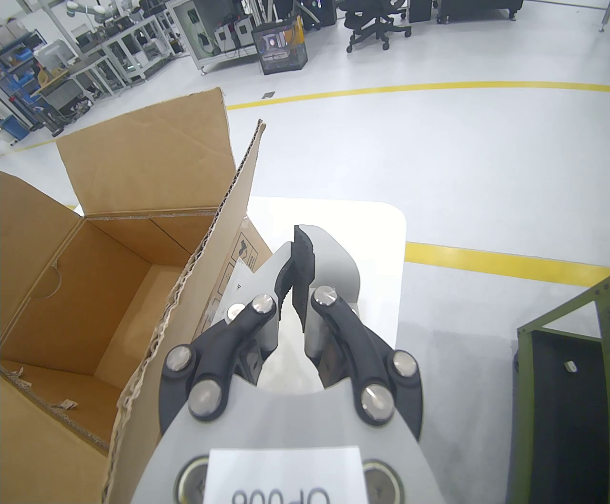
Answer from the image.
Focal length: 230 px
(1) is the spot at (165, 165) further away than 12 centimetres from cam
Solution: yep
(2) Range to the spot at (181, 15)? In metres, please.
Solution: around 2.568 metres
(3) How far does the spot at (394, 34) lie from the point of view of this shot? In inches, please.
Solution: around 91.4 inches
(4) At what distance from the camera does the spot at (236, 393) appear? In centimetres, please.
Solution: around 6.2 centimetres
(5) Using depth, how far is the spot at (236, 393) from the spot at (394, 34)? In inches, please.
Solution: around 136.3 inches
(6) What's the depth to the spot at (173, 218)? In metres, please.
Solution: around 0.306 metres
